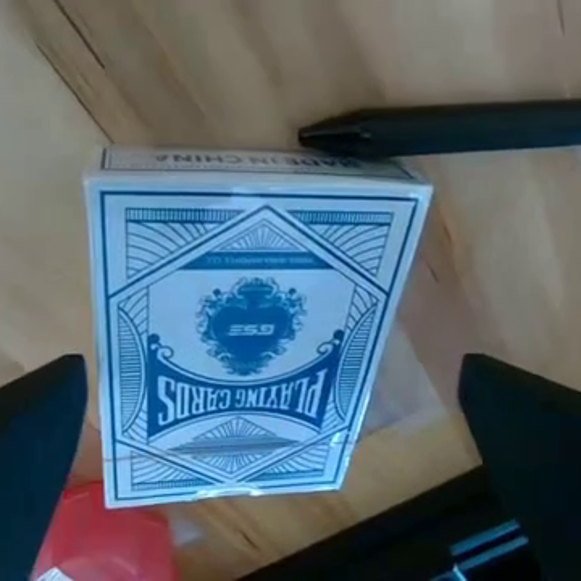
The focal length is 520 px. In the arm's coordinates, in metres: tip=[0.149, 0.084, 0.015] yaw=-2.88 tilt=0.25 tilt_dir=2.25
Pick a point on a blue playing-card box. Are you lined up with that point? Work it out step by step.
Blue playing-card box: at (255, 323)
Where the gripper would land: (273, 353)
Error right in the picture ≈ -0.004 m
Error up in the picture ≈ 0.008 m
Picture right, in the arm's axes = (cos(yaw), sin(yaw)) = (cos(-2.88), sin(-2.88)) = (-0.966, -0.259)
Picture up, in the arm's axes = (-sin(yaw), cos(yaw)) = (0.259, -0.966)
Move = error right · picture right + error up · picture up = -0.004 · (-0.966, -0.259) + 0.008 · (0.259, -0.966) = (0.006, -0.007) m
Target = tip + move = (0.149, 0.084) + (0.006, -0.007) = (0.155, 0.077) m
Distance to move = √(0.006² + (-0.007)²) = 0.009 m
Lined up (within 0.02 m)? 0.009 < 0.02, so yes
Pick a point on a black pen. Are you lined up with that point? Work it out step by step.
Black pen: at (522, 120)
Where the gripper would land: (273, 353)
Error right in the picture ≈ 0.053 m
Error up in the picture ≈ 0.046 m
Picture right, in the arm's axes = (cos(yaw), sin(yaw)) = (cos(-2.88), sin(-2.88)) = (-0.966, -0.259)
Picture up, in the arm's axes = (-sin(yaw), cos(yaw)) = (0.259, -0.966)
Move = error right · picture right + error up · picture up = 0.053 · (-0.966, -0.259) + 0.046 · (0.259, -0.966) = (-0.039, -0.058) m
Target = tip + move = (0.149, 0.084) + (-0.039, -0.058) = (0.110, 0.026) m
Distance to move = √((-0.039)² + (-0.058)²) = 0.070 m
Lined up (within 0.02 m)? 0.070 ≥ 0.02, so no
